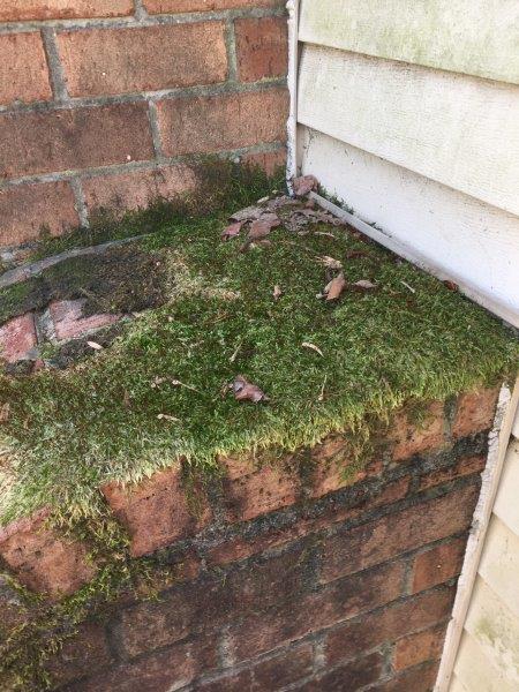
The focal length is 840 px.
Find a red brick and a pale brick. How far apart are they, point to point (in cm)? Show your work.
Red brick: at (317, 611), depth: about 91.1 cm
Pale brick: at (143, 58), depth: about 95.4 cm
Difference across the image: about 64.2 cm
Depth difference = 95.4 - 91.1 = 4.3 cm
Straight-line distance = sqrt(difference across the image^2 + depth difference^2) = sqrt(64.2^2 + 4.3^2) = 64.3 cm
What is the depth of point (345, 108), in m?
0.97
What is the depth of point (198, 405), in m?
0.77
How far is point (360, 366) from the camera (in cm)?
80.0
